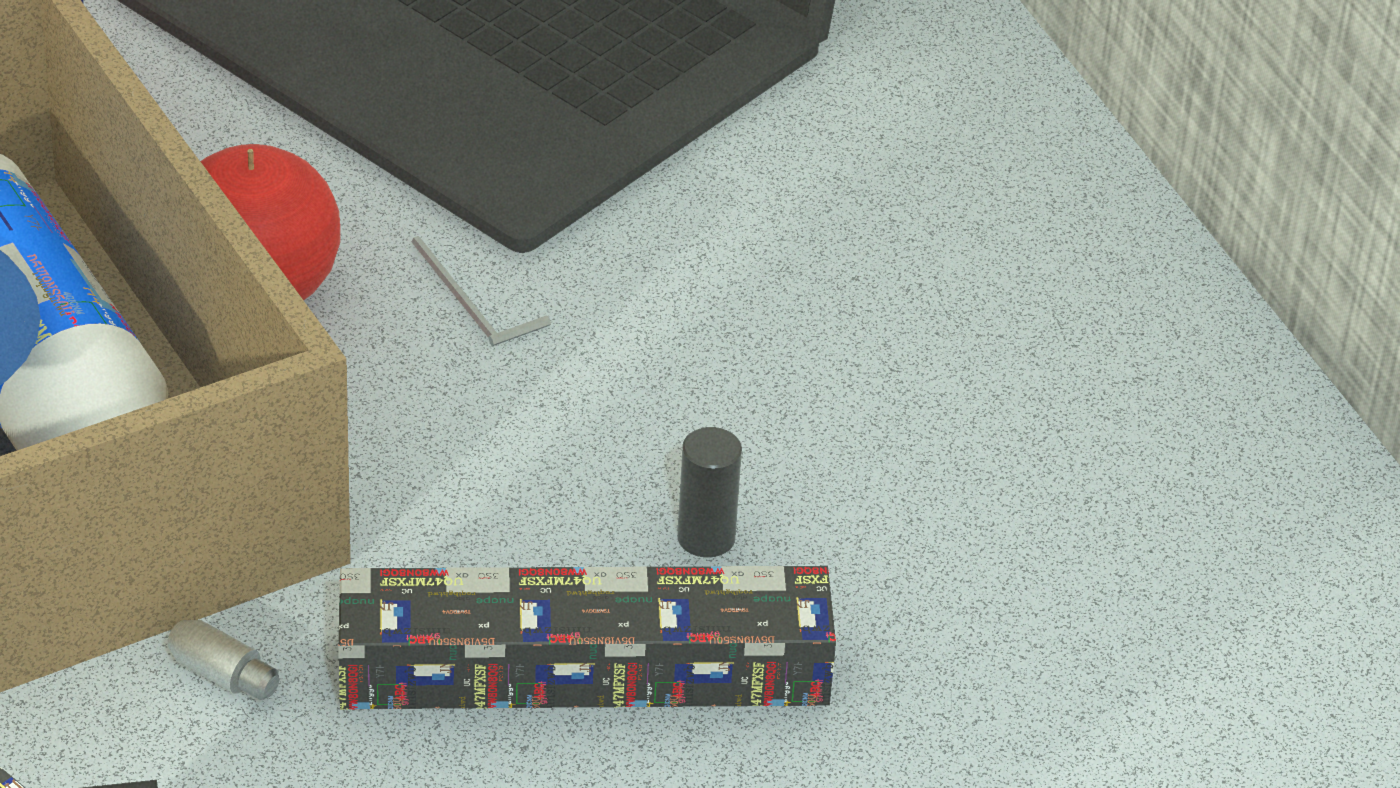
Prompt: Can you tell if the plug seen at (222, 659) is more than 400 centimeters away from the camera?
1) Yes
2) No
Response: 2) No

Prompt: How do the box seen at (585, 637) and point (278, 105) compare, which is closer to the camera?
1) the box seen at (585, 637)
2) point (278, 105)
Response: 1) the box seen at (585, 637)

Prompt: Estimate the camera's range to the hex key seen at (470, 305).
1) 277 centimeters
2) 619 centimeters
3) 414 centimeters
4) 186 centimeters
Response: 4) 186 centimeters

